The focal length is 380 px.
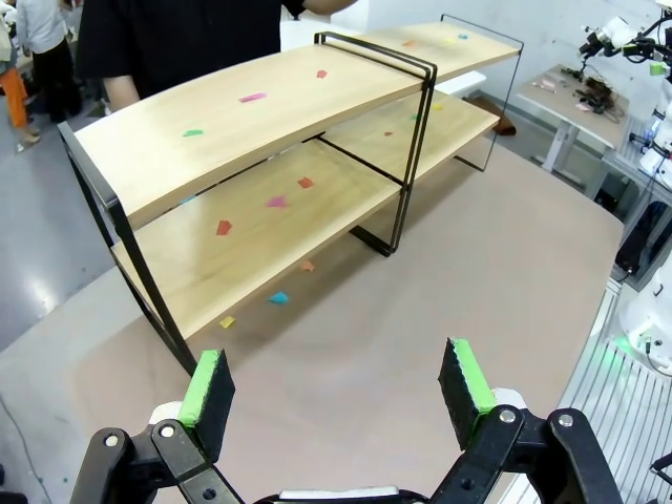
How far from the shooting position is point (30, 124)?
260.6cm

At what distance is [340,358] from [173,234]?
0.995ft

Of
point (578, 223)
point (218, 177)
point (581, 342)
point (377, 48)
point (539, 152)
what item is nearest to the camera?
point (218, 177)

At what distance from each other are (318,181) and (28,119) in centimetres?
381.5

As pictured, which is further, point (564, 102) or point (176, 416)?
point (564, 102)

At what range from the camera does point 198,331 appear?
1.308ft

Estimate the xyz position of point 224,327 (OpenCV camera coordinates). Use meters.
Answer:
(-0.178, 0.111, 0.585)

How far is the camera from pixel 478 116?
2.598ft

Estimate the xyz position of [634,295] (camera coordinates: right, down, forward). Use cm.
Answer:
(83.2, 10.6, 82.6)

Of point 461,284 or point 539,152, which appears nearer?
point 461,284

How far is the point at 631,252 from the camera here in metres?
1.707

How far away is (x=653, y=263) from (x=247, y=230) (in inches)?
82.87

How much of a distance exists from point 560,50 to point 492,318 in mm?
3052

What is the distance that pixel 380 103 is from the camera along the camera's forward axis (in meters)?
0.411

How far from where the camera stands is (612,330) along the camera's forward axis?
76.4 cm

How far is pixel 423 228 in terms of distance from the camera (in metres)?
0.763

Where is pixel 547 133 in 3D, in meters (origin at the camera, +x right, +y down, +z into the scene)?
(1.862, -1.087, 2.873)

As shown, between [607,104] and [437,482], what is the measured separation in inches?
90.61

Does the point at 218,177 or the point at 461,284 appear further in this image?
the point at 461,284

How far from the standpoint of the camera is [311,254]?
1.608ft

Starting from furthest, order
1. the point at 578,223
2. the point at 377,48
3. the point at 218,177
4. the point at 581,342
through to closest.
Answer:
1. the point at 578,223
2. the point at 581,342
3. the point at 377,48
4. the point at 218,177

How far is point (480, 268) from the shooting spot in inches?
27.53

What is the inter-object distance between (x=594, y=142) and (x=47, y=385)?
149.91 inches
